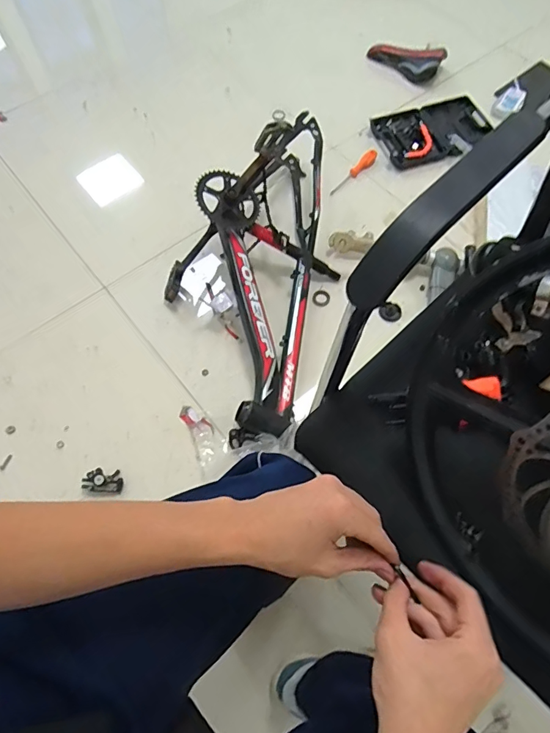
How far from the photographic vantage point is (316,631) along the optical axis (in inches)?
32.15

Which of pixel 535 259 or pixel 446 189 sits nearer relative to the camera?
pixel 535 259

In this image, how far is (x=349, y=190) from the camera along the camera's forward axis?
4.454 ft

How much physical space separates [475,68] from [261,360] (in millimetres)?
1331

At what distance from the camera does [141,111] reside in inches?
60.95

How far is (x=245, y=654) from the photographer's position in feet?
2.72

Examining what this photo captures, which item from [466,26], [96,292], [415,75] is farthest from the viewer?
[466,26]

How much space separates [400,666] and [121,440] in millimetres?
822

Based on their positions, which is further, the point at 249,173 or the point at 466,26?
the point at 466,26

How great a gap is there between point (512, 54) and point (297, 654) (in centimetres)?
196.1

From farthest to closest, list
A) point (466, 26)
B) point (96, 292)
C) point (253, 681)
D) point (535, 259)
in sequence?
point (466, 26)
point (96, 292)
point (253, 681)
point (535, 259)

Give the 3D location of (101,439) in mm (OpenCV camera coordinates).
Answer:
(-384, 161, 1022)

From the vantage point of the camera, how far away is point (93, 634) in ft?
1.30

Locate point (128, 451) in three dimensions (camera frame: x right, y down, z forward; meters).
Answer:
(-0.321, 0.186, 1.011)

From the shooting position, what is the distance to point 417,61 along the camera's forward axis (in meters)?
1.57

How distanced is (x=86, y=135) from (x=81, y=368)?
3.090ft

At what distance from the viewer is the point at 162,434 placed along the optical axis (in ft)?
3.39

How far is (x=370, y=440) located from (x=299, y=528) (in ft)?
0.91

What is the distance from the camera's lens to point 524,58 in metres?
1.61

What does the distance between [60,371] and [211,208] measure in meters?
0.53

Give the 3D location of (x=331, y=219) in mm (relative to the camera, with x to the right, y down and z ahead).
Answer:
(159, -412, 1299)

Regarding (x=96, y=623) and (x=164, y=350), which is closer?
(x=96, y=623)

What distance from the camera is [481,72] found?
1.54 meters
